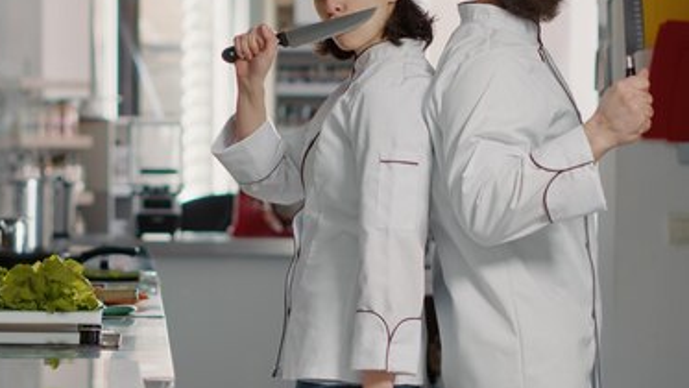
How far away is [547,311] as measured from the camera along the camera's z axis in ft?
7.96

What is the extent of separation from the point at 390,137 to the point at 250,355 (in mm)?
4075

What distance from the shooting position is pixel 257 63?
2667 millimetres

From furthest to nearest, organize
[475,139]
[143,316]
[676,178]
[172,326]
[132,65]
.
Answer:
[132,65] → [172,326] → [676,178] → [143,316] → [475,139]

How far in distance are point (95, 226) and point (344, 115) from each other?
197 inches

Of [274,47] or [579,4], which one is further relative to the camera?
[579,4]

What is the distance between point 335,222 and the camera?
2.55 metres

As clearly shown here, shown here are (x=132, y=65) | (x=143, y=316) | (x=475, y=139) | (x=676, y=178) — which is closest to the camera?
(x=475, y=139)

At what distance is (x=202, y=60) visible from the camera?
10924mm

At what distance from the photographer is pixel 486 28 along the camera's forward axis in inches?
99.1

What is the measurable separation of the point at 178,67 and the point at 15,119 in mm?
1924

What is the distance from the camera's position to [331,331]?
2.52 m

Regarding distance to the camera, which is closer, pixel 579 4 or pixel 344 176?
pixel 344 176

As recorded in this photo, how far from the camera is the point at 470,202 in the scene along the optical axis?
2.35 metres

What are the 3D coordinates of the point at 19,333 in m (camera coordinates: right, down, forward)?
(-0.49, 0.21, 2.66)

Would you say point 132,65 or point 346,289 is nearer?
point 346,289

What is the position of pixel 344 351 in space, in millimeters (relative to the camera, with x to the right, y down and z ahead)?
(0, 224, 2514)

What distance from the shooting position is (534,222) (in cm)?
233

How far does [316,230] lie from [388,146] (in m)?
0.20

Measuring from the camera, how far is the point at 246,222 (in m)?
7.23

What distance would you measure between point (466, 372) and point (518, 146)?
32 centimetres

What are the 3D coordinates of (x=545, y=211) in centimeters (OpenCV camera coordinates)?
(26, 2, 232)

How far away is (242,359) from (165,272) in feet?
1.39
